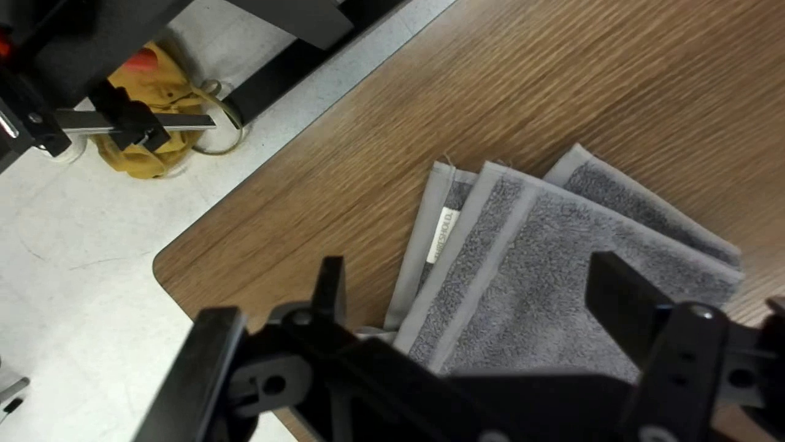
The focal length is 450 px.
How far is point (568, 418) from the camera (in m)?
0.083
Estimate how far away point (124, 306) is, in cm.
114.0
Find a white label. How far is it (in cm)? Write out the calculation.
Location: (448, 218)
Endpoints: (433, 263), (451, 209)
Size in the image = sqrt((451 - 433)^2 + (263 - 209)^2) = 57 px
Real size: about 4.0 cm
Distance = focal length * real size / size in the image = 450 * 4.0 / 57 = 31.6 cm
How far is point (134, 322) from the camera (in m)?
1.148
